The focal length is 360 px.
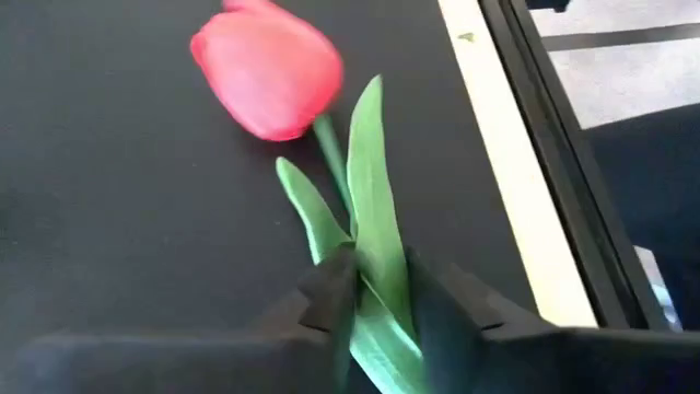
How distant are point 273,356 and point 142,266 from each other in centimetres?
7.7

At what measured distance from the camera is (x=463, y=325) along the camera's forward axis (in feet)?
0.203

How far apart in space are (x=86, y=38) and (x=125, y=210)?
0.211 ft

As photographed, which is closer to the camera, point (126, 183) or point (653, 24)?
point (126, 183)

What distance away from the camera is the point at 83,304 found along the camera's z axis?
9.0 cm

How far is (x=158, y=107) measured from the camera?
0.110 m

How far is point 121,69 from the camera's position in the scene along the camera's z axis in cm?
11.3

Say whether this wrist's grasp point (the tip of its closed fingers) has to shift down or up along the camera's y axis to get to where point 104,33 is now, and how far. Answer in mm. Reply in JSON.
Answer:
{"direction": "up", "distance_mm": 75}

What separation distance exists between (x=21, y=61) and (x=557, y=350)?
163 mm

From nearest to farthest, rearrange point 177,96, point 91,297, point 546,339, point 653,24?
point 546,339 → point 91,297 → point 177,96 → point 653,24

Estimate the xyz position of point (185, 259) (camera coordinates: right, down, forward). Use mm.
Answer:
(-45, 16, 96)

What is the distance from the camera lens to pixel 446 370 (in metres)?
0.068

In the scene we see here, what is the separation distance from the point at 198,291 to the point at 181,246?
0.044 feet

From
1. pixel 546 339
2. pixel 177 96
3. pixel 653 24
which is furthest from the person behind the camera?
pixel 653 24

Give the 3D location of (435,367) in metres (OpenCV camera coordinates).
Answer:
(0.018, 0.035, 0.074)

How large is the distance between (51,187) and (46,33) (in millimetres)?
59

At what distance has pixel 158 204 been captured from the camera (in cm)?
10.0

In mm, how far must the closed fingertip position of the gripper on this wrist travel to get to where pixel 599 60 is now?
1181

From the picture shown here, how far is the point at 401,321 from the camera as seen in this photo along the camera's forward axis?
0.089m

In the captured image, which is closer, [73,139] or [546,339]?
[546,339]

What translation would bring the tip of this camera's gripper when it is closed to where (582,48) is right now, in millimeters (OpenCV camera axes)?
(645, -450, 888)

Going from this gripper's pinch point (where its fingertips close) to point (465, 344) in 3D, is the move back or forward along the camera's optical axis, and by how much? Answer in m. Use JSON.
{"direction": "back", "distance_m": 0.050}

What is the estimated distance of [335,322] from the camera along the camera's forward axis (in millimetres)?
62

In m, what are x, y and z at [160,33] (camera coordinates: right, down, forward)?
(-0.065, -0.056, 0.119)

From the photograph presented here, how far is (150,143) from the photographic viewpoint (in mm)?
106
